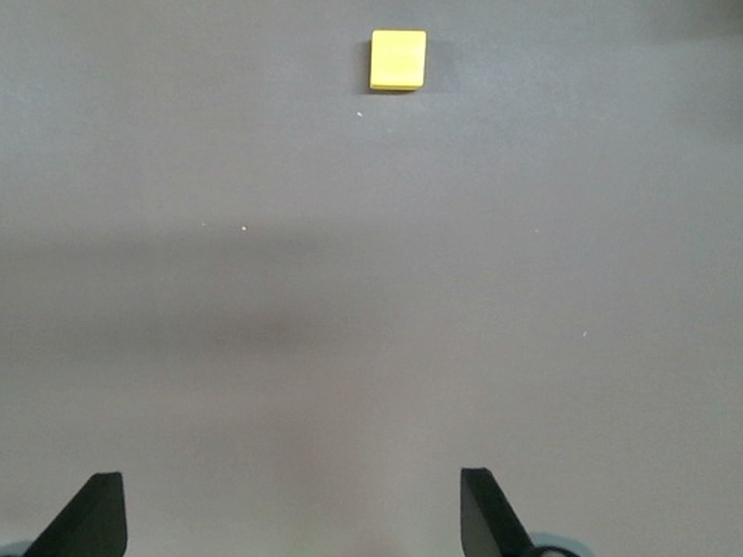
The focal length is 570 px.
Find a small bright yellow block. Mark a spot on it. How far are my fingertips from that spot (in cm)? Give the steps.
Where the fingertips would meet: pixel (293, 481), depth ≈ 16.4 cm
Small bright yellow block: pixel (397, 58), depth ≈ 53.4 cm
Ahead = object depth − fingertip depth = 53.4 − 16.4 = 37.0 cm
Right of the fingertips ≈ 7.3 cm
Down from the fingertips ≈ -26.2 cm
Distance = √(ahead² + right² + down²) = √(37.0² + 7.3² + (-26.2)²) = 45.9 cm
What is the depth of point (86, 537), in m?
0.12
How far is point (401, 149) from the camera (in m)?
0.59
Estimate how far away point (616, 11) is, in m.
0.56
